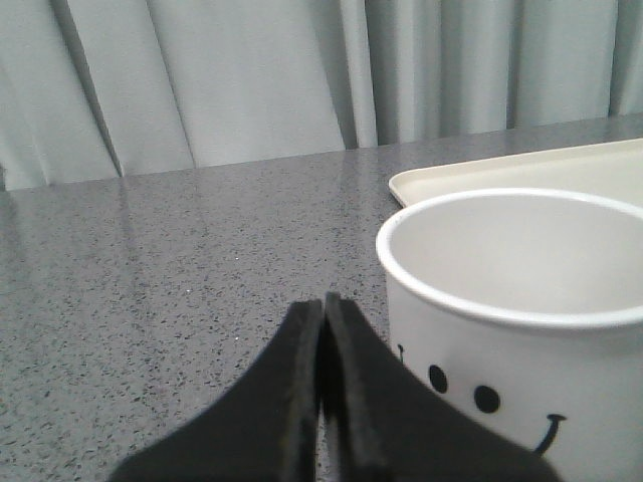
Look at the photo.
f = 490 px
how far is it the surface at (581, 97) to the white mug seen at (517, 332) 24.3 inches
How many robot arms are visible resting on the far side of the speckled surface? None
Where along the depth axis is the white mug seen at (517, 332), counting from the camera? 4.7 inches
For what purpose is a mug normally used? Holding drinks
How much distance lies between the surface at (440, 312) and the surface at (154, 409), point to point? 6.0 inches
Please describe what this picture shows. The picture shows a white cup-like vessel with black markings close to the camera on a speckled grey surface, with a cream-coloured object behind it, pale curtain-like folds in the background and a dark blurred shape at the lower edge.
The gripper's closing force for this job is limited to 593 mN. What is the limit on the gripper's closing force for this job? The gripper's closing force is limited to 593 mN.
